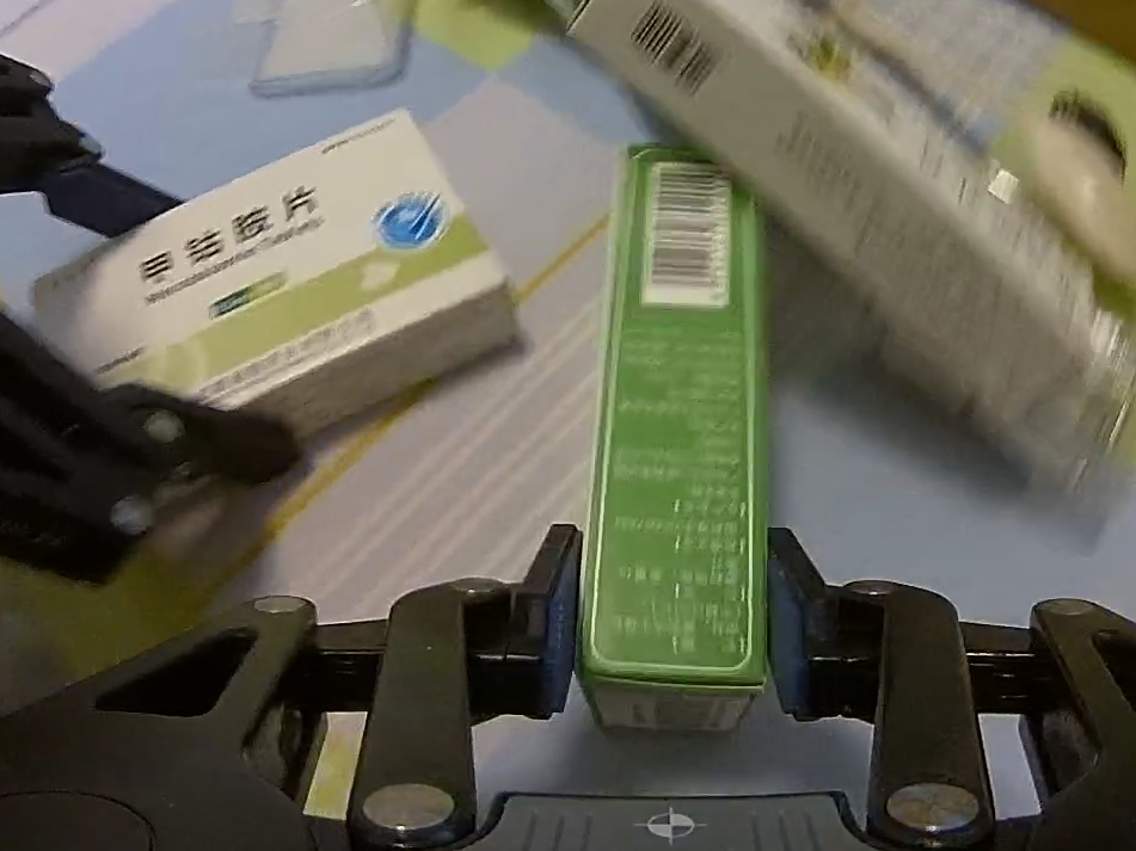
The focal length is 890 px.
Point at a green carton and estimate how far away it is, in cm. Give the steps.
Location: (677, 442)
Endpoints: (595, 438), (768, 438)
Span in pixels = 768 - 595 = 173 px
True span ≈ 2.8 cm
Distance from the camera = focal length * true span / span in pixels = 890 * 2.8 / 173 = 14.4 cm
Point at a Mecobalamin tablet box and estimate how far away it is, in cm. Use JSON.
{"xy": [289, 287], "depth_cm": 20.2}
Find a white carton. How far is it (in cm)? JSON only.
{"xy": [852, 177], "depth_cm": 18.1}
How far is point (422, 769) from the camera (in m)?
0.061
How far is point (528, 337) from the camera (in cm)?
22.7
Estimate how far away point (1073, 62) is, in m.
0.301
